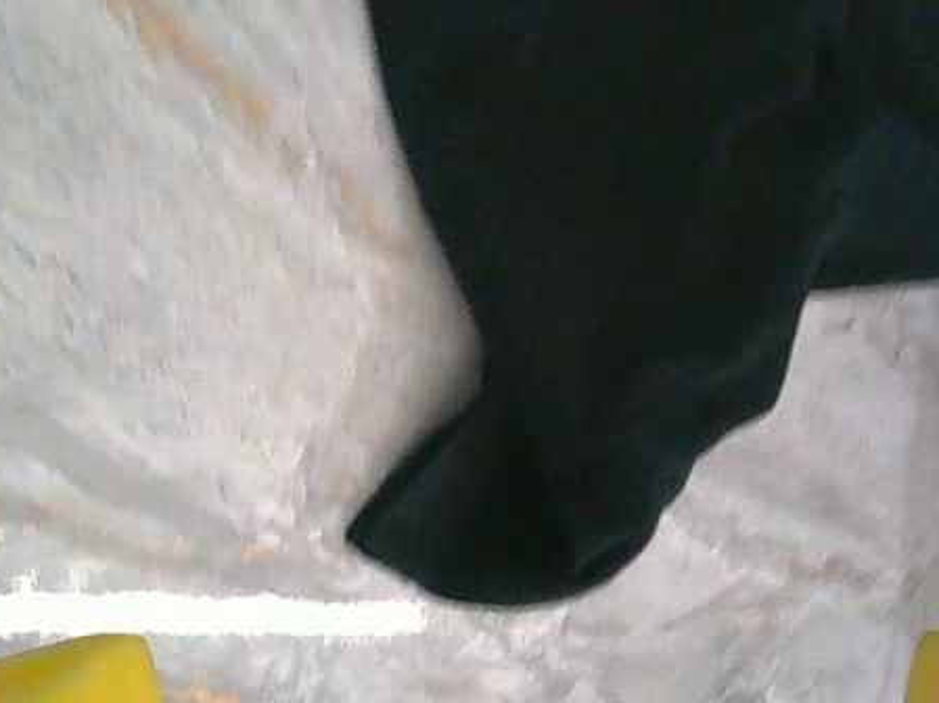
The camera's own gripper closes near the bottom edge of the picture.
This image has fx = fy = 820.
Straight-line distance, gripper fingertips to the black cloth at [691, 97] in meters?
Answer:
roughly 0.228 meters
